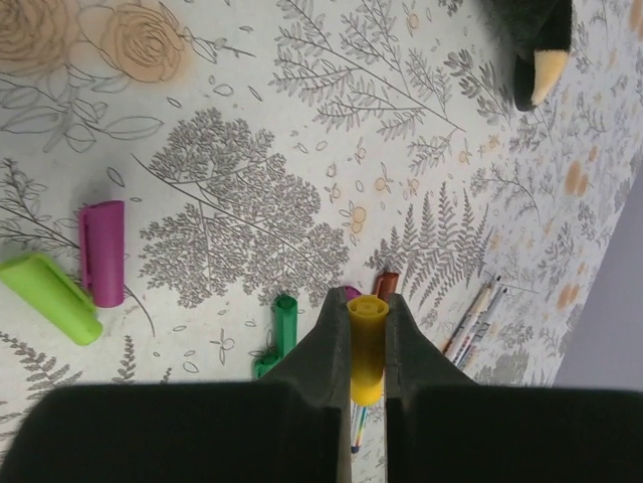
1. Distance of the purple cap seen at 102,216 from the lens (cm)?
About 15.7 cm from the camera.
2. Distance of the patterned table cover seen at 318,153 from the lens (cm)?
About 23.0 cm from the camera.
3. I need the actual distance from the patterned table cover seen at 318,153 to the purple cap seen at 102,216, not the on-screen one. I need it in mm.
It comes to 108 mm.
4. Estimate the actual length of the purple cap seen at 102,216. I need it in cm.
Best guess, 4.0 cm.
